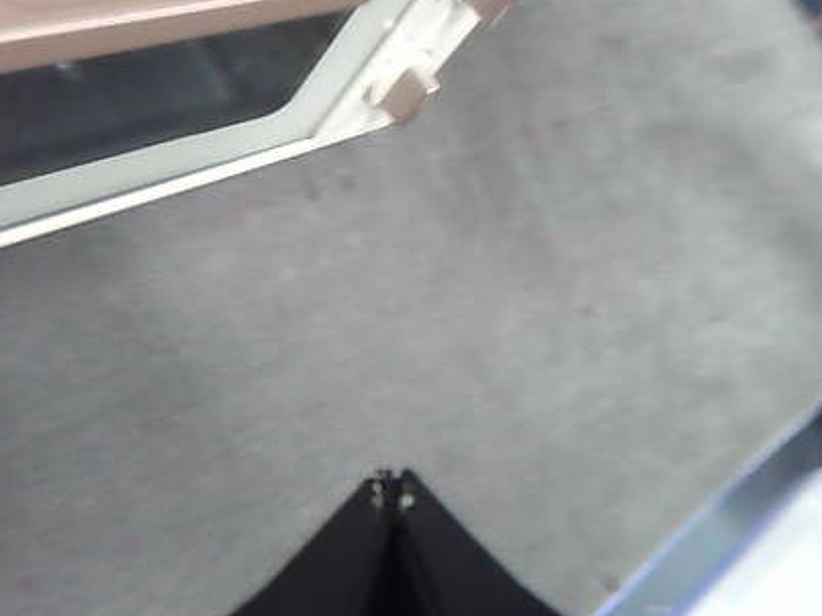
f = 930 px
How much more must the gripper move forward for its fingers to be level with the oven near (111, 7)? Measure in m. 0.134 meters.
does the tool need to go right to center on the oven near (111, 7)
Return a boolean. False
